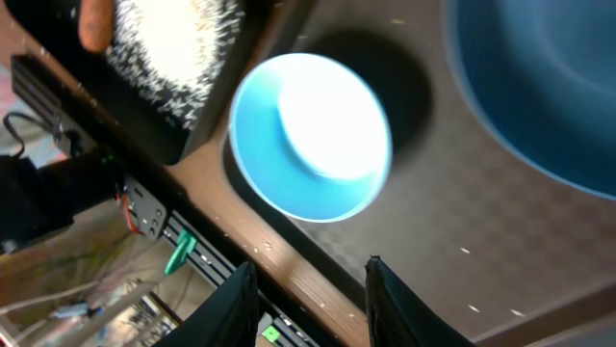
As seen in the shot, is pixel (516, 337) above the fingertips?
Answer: No.
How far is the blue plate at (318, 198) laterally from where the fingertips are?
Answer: 1.0 cm right.
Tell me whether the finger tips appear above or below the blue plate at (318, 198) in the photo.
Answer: Below.
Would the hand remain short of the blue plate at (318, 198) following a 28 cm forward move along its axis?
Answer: No.
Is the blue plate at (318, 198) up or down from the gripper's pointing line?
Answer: Down.
